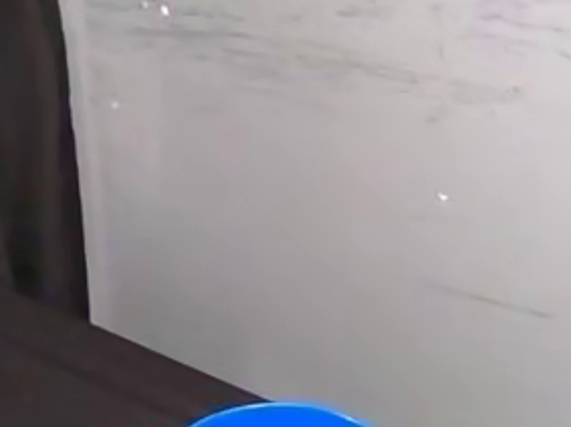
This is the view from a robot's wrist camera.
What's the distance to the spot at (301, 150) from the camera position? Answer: ~783 millimetres
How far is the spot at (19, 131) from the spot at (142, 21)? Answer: ~192 millimetres
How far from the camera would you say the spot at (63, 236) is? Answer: ~944 millimetres
